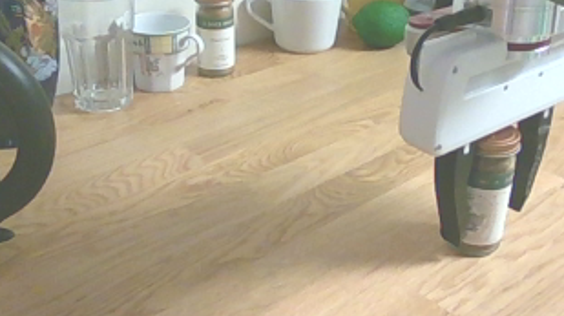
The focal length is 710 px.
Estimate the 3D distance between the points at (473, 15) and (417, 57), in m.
0.056
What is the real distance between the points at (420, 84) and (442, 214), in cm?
13.6
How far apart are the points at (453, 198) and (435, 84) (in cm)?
11.6
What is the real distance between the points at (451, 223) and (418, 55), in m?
0.163
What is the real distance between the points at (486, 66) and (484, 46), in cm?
1.9
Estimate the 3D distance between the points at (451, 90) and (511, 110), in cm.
8.1
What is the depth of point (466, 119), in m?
0.504
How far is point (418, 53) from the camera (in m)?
0.473
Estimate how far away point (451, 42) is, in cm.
48.3
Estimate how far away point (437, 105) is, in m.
0.479
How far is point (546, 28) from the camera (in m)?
0.492
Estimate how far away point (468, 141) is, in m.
0.527
